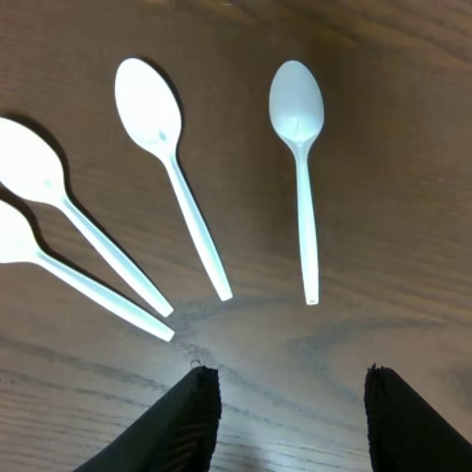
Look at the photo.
- Project the fingertip-to-white handle at (115,257) vector onto the approach axis: how long is it (centimeters)? Just the number.
= 17.9
- lateral offset of the white plastic spoon at (24,163) from the gripper fingers (centimeters)? Just the number. Use signs: + is right.
= -17.2
- Is the gripper currently to the right of the white handle at (115,257), so that it must move left? Answer yes or no.
= yes
- In gripper-forward terms, how far away is the white plastic spoon at (24,163) from the tips (centimeters)? Just the number.
= 20.0
